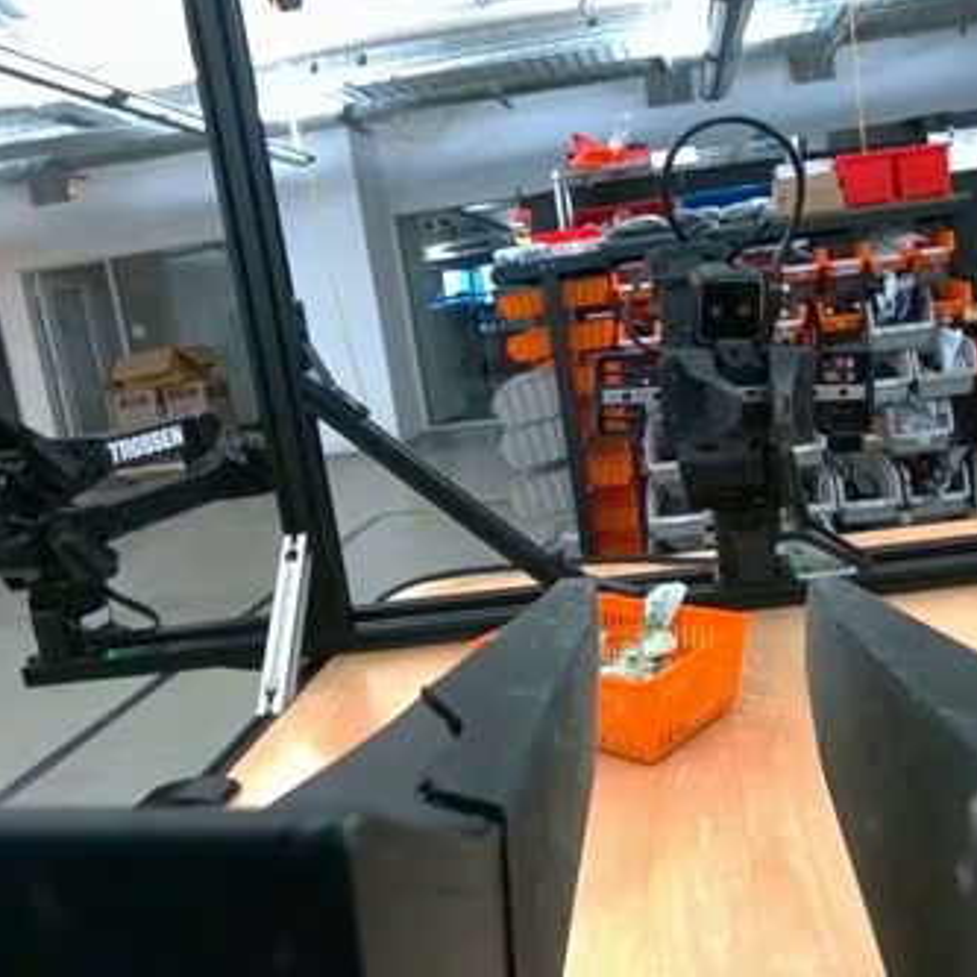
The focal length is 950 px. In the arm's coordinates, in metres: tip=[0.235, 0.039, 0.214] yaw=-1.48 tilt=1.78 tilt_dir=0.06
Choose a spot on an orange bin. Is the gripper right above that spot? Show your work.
Orange bin: at (655, 711)
Going straight down, the gripper lands: below the picture
Offset right in the picture ≈ -0.011 m
Offset up in the picture ≈ 0.400 m
Picture right, in the arm's axes = (cos(yaw), sin(yaw)) = (cos(-1.48), sin(-1.48)) = (0.091, -0.996)
Picture up, in the arm's axes = (-sin(yaw), cos(yaw)) = (0.996, 0.091)
Move = offset right × picture right + offset up × picture up = -0.011 × (0.091, -0.996) + 0.400 × (0.996, 0.091) = (0.397, 0.047) m
Goal = tip + move = (0.235, 0.039) + (0.397, 0.047) = (0.632, 0.086) m
Length of the move = √(0.397² + 0.047²) = 0.400 m
Lined up (within 0.02 m)? 0.400 ≥ 0.02, so no
